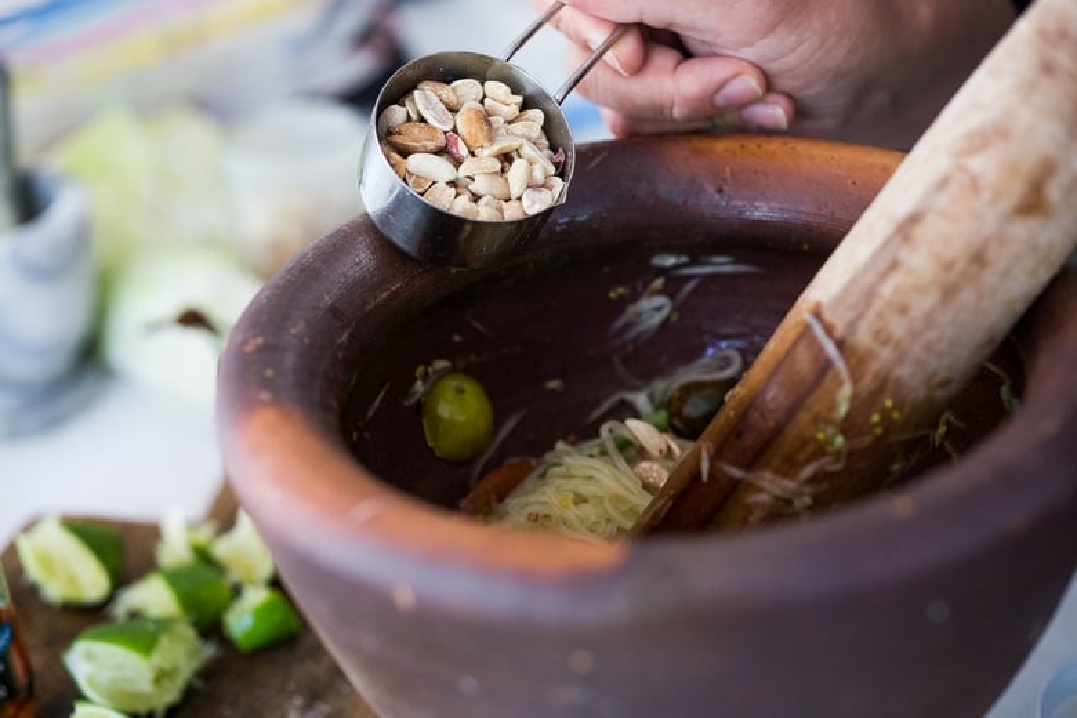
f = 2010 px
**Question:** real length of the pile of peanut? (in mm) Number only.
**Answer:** 57

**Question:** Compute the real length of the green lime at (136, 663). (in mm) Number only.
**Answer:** 48

